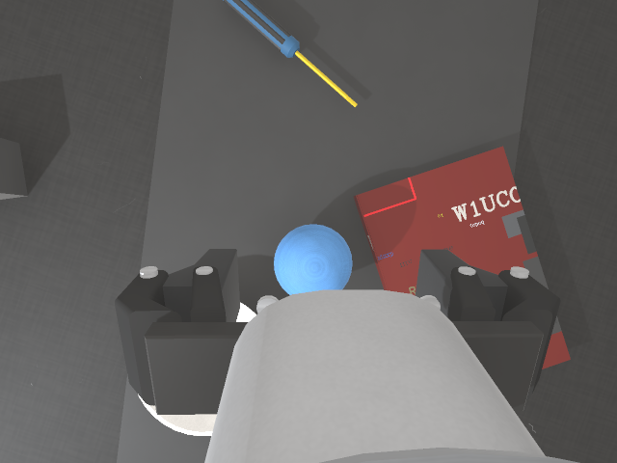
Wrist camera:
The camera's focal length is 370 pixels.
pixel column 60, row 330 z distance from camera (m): 0.29
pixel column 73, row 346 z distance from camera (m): 0.29
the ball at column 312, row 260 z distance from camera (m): 0.24
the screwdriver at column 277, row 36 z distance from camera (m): 0.28
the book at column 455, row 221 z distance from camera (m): 0.29
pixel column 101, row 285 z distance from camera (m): 0.29
